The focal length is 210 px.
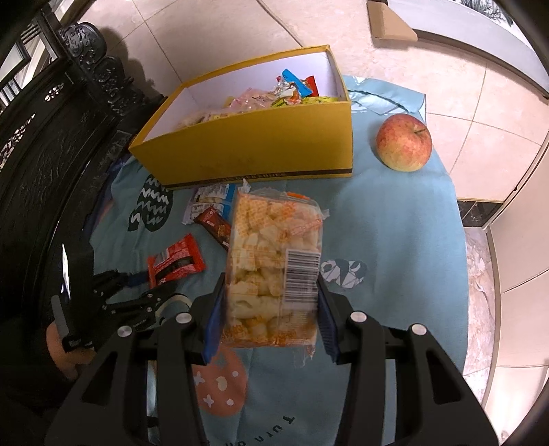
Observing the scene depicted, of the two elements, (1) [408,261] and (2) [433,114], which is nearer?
(1) [408,261]

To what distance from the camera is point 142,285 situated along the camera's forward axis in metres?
0.279

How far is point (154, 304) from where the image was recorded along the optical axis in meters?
0.208

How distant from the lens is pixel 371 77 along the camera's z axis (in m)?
0.356

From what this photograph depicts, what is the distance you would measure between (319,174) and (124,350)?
276mm

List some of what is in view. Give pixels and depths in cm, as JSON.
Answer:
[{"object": "yellow box", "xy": [261, 154], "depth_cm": 25.5}, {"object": "puffed-snack bag", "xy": [275, 271], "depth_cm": 9.6}]

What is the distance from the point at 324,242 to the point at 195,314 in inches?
7.35

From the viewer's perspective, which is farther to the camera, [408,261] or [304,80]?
[304,80]

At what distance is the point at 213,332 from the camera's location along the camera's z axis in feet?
0.244

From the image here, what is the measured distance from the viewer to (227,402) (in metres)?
0.174

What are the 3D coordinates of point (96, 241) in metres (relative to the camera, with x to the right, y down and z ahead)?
(-0.398, 0.038, 0.357)

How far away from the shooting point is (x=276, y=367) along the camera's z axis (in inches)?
7.30

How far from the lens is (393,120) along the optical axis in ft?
0.677

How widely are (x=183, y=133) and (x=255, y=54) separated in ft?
0.988

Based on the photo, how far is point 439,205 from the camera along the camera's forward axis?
0.681ft

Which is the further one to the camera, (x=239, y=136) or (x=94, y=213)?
(x=94, y=213)

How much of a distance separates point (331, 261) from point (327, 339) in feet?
0.511

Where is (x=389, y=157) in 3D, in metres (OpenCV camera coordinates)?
(0.150, -0.085, 0.229)
